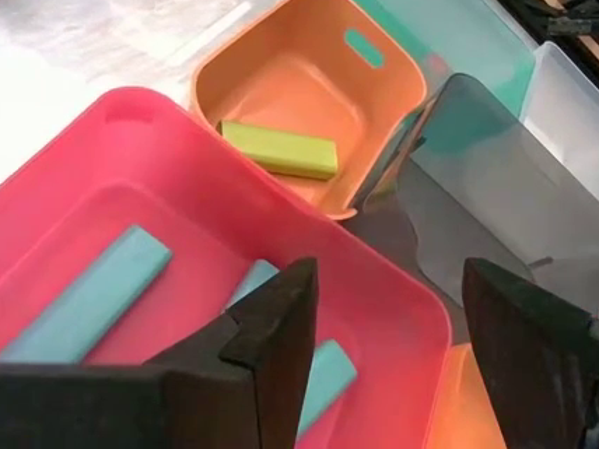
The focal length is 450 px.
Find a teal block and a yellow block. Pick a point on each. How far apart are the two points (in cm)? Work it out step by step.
Teal block: at (62, 336), depth ≈ 17.8 cm
Yellow block: at (290, 154), depth ≈ 27.1 cm
Offset across the image ≈ 11.5 cm
Depth offset = 27.1 − 17.8 = 9.3 cm
Total distance = √(offset across the image² + depth offset²) = √(11.5² + 9.3²) = 14.8 cm
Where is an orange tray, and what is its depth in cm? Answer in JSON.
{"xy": [314, 77], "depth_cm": 33.2}
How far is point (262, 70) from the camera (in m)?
0.303
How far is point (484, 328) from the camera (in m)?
0.089
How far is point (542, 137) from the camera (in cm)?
48.8
